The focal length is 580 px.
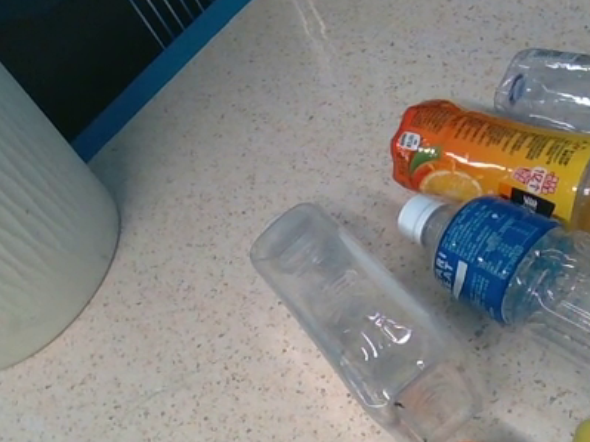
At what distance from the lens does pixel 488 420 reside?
12.42 inches

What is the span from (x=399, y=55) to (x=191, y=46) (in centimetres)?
29.0

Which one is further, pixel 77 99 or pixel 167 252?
pixel 77 99

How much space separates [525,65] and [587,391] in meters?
0.211

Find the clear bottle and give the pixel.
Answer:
(364, 318)

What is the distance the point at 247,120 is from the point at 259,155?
0.055 m

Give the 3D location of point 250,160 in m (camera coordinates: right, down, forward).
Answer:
(-0.040, -0.054, 0.522)

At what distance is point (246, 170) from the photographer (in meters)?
0.515

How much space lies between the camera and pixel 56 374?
456mm

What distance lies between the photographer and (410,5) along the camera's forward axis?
568mm

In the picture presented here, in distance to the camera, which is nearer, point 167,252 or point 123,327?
point 123,327

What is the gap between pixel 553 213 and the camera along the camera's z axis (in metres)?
0.328

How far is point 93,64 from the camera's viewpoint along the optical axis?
2.201 feet

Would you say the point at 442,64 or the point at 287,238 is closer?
the point at 287,238

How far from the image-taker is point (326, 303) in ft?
0.961

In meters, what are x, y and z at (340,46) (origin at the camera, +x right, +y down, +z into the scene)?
(0.044, -0.171, 0.572)

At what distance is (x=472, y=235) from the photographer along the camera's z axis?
0.316 meters

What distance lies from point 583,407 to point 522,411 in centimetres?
3.0
